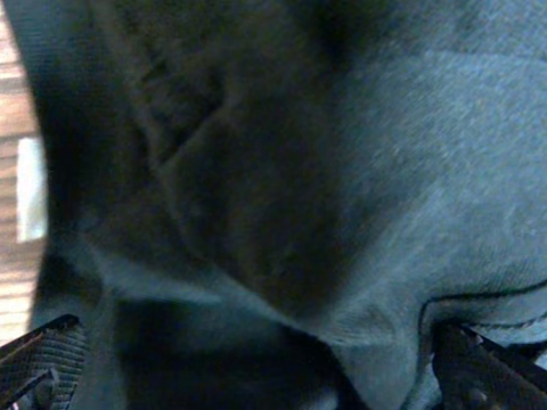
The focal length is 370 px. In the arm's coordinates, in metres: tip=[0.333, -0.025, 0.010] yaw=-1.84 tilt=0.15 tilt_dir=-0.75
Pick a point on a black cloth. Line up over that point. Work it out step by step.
Black cloth: pixel (336, 163)
Spot straight below the gripper: (255, 319)
Gap right in the image ~ 0.018 m
Gap up in the image ~ 0.045 m
Image right, in the arm's axes = (cos(yaw), sin(yaw)) = (cos(-1.84), sin(-1.84)) = (-0.266, -0.964)
Image up, in the arm's axes = (-sin(yaw), cos(yaw)) = (0.964, -0.266)
Move = gap right * image right + gap up * image up = 0.018 * (-0.266, -0.964) + 0.045 * (0.964, -0.266) = (0.039, -0.029) m
Target = tip + move = (0.333, -0.025) + (0.039, -0.029) = (0.372, -0.054) m
Distance to move = sqrt(0.039**2 + (-0.029)**2) = 0.049 m
Lined up before moving (within 0.02 m)? 0.049 >= 0.02, so no
